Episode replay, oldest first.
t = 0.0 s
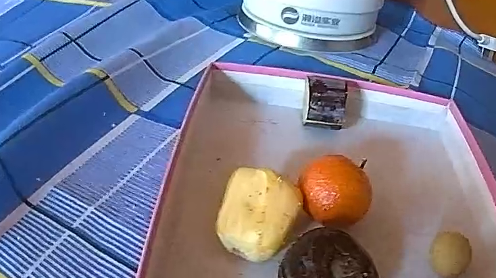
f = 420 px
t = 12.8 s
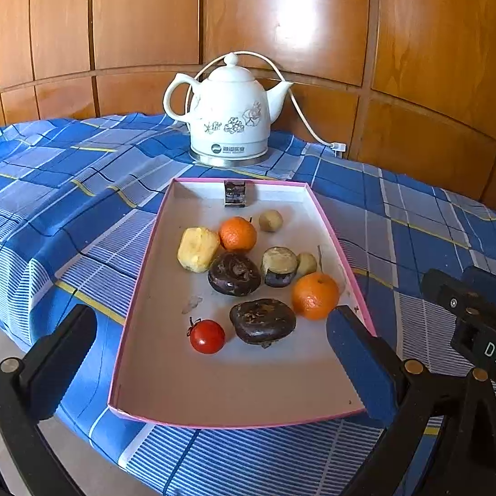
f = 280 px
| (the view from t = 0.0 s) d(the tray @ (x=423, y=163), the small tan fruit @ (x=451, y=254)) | 9.6 cm. |
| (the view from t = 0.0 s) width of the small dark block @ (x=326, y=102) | 2.8 cm. |
